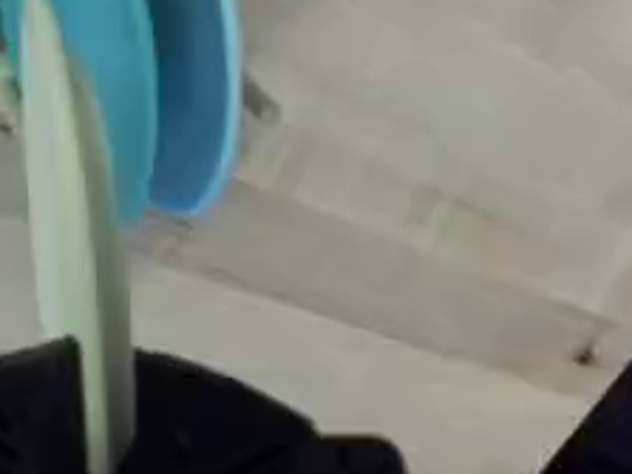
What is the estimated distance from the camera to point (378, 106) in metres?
0.435

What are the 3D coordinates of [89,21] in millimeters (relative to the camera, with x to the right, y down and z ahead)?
(-59, -56, 269)

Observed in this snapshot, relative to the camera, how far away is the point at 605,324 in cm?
55.6

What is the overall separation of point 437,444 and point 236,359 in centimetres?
13.8

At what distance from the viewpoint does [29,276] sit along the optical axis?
40.1 cm

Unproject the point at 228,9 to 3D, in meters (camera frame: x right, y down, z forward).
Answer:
(-0.022, -0.055, 0.255)

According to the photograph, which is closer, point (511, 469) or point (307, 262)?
point (307, 262)

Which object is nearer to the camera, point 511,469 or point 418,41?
point 418,41

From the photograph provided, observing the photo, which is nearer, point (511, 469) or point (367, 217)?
point (367, 217)

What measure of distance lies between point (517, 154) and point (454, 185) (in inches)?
1.18

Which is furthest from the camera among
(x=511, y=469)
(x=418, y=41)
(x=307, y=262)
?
(x=511, y=469)

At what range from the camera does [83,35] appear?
274mm

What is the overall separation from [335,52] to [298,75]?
16 mm

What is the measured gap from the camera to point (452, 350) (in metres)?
0.521

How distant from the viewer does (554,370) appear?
55.8cm

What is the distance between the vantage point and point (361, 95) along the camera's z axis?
1.404ft

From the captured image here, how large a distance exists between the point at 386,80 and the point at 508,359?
0.583 feet

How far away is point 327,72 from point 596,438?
1819 mm

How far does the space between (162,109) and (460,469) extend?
1.136 ft

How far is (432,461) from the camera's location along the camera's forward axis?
555 mm

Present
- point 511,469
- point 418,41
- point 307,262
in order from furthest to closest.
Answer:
point 511,469, point 307,262, point 418,41

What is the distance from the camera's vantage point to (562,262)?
20.53 inches

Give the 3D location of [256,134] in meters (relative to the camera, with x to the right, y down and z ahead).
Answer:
(-0.024, -0.040, 0.417)
